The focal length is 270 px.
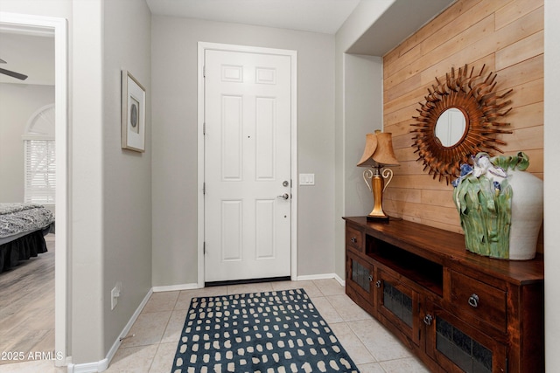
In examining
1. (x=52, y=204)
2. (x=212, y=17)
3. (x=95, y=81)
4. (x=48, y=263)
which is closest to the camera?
(x=95, y=81)

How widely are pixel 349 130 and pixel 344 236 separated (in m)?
1.05

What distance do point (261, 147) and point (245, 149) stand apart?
16 cm

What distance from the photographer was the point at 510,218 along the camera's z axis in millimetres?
1176

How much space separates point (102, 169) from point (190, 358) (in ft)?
4.03

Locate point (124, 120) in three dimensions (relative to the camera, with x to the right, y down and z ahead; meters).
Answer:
(-1.06, -0.45, 1.83)

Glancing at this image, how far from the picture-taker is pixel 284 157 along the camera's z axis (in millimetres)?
2805

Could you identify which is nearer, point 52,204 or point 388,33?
point 388,33

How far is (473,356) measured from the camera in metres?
1.22

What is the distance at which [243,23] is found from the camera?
2.69 m

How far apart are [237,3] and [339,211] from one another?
2165 millimetres

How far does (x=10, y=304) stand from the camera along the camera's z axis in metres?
2.27

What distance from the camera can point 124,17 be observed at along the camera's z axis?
186 centimetres

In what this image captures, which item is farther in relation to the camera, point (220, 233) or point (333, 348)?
point (220, 233)

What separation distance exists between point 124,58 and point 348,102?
1.93 meters

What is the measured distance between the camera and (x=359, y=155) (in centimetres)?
269

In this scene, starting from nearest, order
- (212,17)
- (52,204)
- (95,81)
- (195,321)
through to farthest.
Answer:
(95,81)
(195,321)
(212,17)
(52,204)

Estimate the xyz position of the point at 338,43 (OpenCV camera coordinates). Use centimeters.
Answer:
(61, -150, 282)

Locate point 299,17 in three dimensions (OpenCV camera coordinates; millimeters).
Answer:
(189, -1629, 2584)

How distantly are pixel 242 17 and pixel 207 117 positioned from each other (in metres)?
1.01

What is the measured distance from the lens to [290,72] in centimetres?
281

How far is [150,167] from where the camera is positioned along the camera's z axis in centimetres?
250

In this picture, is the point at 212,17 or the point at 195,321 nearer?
the point at 195,321
